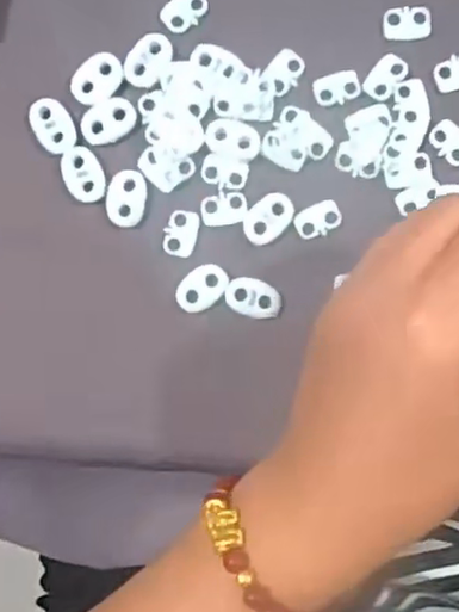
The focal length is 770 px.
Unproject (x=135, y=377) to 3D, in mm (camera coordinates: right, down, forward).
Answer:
(-39, 30, 321)

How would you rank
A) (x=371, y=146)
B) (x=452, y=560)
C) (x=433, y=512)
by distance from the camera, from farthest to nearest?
1. (x=452, y=560)
2. (x=371, y=146)
3. (x=433, y=512)

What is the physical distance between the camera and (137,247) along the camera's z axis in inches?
12.52

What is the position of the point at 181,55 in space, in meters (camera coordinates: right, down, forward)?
(-0.019, -0.099, 0.317)

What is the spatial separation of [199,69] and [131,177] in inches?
1.97

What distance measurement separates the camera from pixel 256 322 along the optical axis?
0.314 metres

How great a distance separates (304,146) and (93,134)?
0.085 m

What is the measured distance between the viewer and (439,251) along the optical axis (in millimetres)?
238

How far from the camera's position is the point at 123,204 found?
0.317m

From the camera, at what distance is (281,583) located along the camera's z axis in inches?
9.89

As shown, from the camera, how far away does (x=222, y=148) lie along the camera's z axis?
1.034 ft

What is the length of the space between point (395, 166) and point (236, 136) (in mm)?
65

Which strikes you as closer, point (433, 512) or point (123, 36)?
point (433, 512)

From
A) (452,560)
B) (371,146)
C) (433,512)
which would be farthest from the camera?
(452,560)

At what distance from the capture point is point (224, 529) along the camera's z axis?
0.259 m

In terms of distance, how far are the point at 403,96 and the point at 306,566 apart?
185 mm

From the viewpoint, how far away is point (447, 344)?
0.224 metres

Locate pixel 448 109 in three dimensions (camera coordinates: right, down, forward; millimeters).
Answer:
(88, -78, 308)

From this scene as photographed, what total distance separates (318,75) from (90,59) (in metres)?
0.091

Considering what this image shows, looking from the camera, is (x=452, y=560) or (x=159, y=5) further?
(x=452, y=560)

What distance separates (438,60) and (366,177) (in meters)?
0.054

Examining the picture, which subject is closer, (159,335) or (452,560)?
(159,335)

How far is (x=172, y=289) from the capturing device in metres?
0.317
